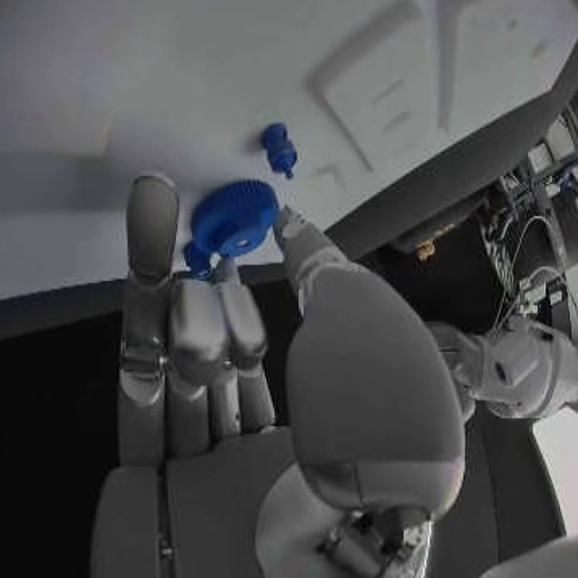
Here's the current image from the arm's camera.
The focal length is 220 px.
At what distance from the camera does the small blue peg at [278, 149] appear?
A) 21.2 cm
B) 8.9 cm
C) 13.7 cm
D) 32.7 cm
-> B
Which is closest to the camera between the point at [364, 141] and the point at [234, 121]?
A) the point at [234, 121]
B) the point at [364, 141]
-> A
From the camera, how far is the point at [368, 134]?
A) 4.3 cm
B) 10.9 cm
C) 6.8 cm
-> B
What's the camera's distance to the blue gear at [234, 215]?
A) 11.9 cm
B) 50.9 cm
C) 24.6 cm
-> A
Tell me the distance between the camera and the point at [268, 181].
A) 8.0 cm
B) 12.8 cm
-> B
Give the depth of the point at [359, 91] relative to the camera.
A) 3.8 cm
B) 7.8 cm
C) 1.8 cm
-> B
